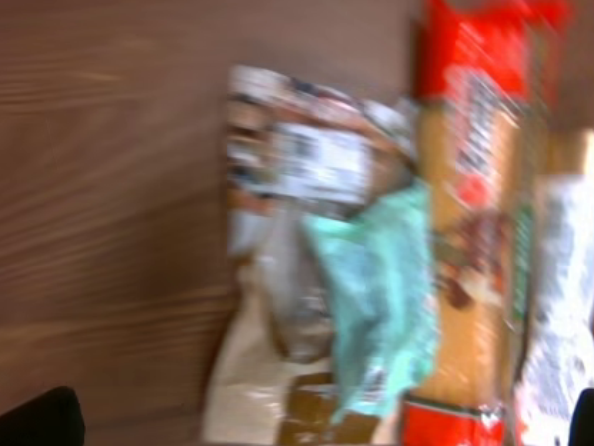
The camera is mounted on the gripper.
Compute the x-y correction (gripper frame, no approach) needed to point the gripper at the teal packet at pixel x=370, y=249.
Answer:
Right by 2.7 centimetres; down by 3.8 centimetres.
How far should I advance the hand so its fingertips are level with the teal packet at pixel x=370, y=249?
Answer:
About 15.5 centimetres.
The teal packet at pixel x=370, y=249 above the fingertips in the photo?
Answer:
Yes.
